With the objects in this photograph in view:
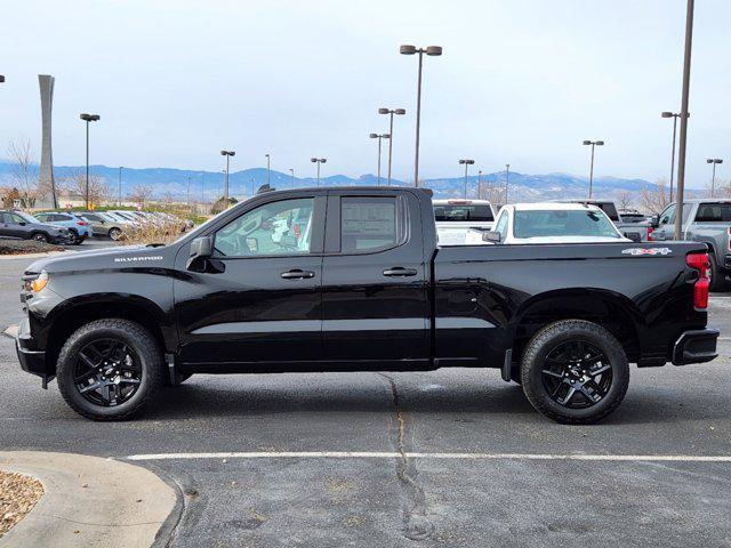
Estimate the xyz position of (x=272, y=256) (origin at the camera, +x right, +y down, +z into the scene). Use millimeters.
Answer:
(-761, -145, 7035)

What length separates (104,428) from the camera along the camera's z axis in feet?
22.4

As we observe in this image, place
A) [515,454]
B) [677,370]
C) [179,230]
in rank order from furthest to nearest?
[179,230] → [677,370] → [515,454]

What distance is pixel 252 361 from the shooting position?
698 cm

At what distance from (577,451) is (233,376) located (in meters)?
4.16

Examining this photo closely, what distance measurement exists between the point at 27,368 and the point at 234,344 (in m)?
1.73

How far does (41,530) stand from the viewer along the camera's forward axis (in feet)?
14.5

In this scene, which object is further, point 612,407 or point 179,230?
point 179,230

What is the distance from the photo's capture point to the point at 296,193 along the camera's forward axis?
723 centimetres

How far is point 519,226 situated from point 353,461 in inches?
361

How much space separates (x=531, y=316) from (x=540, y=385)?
57 centimetres

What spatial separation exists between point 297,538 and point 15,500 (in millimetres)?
1629

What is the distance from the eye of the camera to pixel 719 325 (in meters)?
13.4

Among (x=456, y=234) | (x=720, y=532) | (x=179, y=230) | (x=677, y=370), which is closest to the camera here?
(x=720, y=532)

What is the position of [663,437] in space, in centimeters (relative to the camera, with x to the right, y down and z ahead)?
(230, 126, 664)

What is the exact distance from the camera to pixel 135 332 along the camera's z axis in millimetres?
6961

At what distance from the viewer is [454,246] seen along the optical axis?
710 cm

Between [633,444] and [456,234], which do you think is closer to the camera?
[633,444]

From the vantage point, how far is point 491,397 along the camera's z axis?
806cm

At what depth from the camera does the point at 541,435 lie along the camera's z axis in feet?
21.9

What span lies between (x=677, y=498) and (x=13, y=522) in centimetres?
378

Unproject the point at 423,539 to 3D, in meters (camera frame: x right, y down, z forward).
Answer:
(0.30, 1.38, 4.47)

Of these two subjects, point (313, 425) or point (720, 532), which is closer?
point (720, 532)
